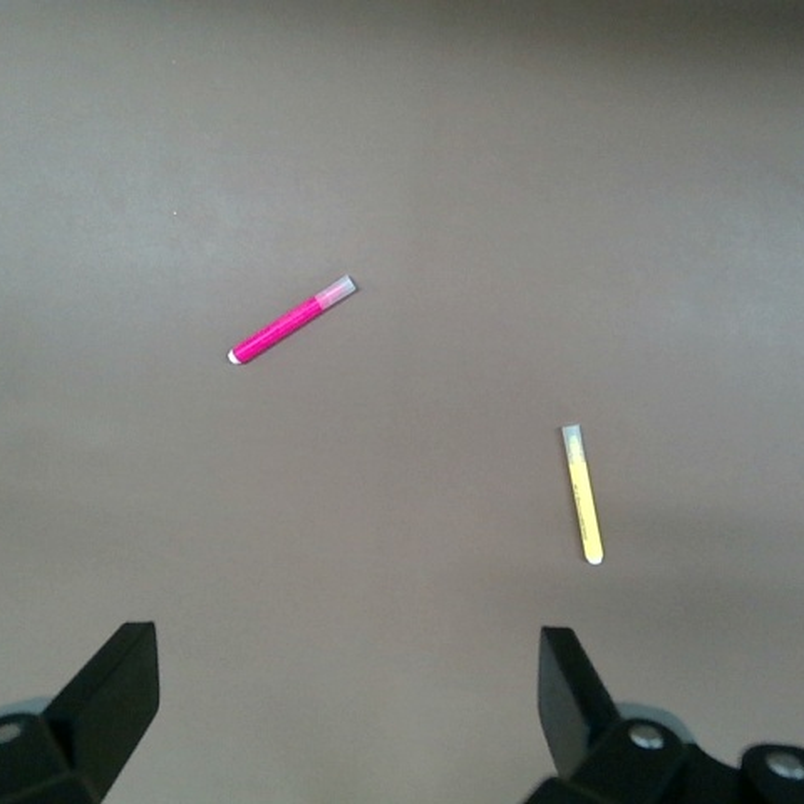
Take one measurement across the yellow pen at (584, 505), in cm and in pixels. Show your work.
Real size ≈ 13.3 cm
Opposite edges: (570, 426), (595, 563)
Size in pixels = sqrt((595 - 570)^2 + (563 - 426)^2) = 139 px
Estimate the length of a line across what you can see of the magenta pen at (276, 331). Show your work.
Real size ≈ 13.5 cm
Opposite edges: (230, 361), (352, 282)
Size in pixels = sqrt((352 - 230)^2 + (361 - 282)^2) = 145 px
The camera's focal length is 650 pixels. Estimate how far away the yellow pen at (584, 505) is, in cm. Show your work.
Depth = focal length * real size / size in pixels = 650 * 13.3 / 139 = 62.2 cm
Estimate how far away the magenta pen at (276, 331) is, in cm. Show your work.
Depth = focal length * real size / size in pixels = 650 * 13.5 / 145 = 60.5 cm
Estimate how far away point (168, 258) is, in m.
0.60
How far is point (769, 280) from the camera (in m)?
0.58
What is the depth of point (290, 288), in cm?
60.3
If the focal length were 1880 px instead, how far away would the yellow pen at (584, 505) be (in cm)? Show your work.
Depth = focal length * real size / size in pixels = 1880 * 13.3 / 139 = 179.9 cm
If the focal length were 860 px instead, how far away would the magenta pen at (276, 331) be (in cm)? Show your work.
Depth = focal length * real size / size in pixels = 860 * 13.5 / 145 = 80.1 cm
